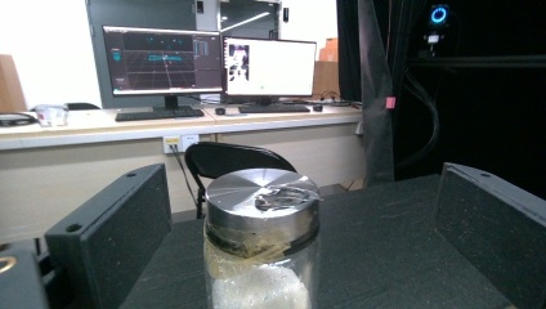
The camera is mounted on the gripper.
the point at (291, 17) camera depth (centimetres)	348.7
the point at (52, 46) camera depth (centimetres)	260.2
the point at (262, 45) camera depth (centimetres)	171.5
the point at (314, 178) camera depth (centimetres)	179.7
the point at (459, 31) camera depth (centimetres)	126.7
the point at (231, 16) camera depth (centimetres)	316.8
